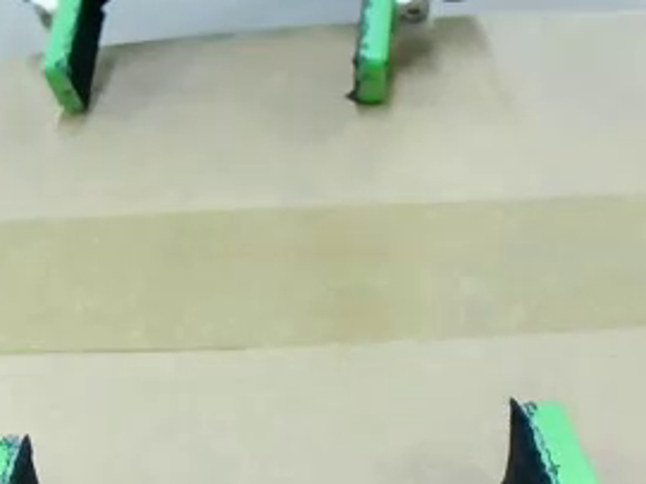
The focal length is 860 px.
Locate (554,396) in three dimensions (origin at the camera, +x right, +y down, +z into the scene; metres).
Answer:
(0.046, 0.030, 0.165)

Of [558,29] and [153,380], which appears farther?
[558,29]

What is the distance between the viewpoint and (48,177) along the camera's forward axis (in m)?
0.232

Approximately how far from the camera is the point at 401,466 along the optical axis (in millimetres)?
154

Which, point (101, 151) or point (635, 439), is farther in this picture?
point (101, 151)

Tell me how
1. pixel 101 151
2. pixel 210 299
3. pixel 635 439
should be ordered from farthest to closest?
pixel 101 151 → pixel 210 299 → pixel 635 439

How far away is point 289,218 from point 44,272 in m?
0.061

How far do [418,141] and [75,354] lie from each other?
0.109 m

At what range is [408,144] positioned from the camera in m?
0.235

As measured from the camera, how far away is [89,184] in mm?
229

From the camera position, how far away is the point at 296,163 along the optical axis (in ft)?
0.753

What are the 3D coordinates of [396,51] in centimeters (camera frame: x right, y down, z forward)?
(2.5, -6.3, 28.5)

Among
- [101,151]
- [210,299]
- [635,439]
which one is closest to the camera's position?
[635,439]

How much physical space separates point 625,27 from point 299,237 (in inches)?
5.93

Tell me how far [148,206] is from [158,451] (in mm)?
78

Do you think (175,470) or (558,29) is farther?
(558,29)

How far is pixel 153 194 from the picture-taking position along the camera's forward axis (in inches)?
8.81

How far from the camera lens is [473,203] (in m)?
0.211

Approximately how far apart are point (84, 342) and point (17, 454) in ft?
0.193

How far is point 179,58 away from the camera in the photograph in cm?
28.4

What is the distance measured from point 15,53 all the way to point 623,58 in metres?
0.402

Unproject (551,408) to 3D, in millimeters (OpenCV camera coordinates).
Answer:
(36, 26, 130)

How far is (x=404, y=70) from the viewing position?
274 millimetres
